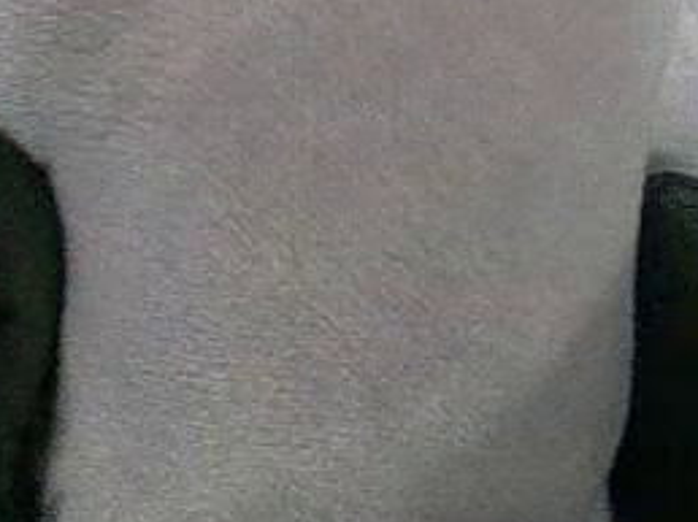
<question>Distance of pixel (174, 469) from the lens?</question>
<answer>Around 8.0 cm.</answer>
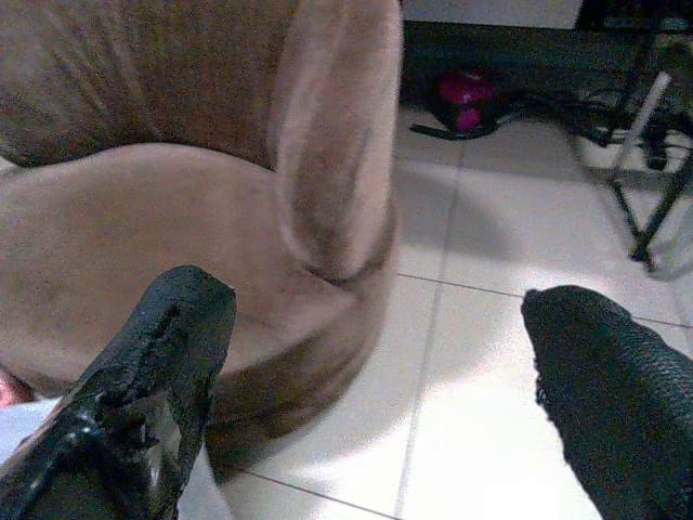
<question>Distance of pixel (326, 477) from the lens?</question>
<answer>Around 78.7 cm.</answer>
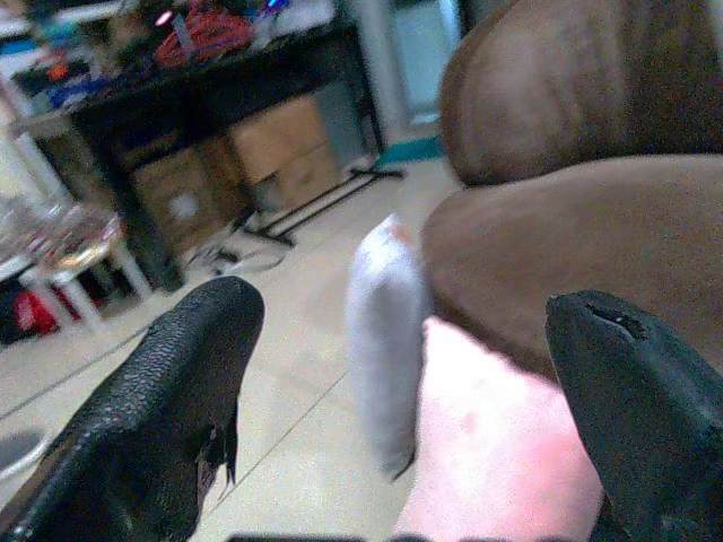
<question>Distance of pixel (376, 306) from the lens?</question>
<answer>Around 67.7 cm.</answer>
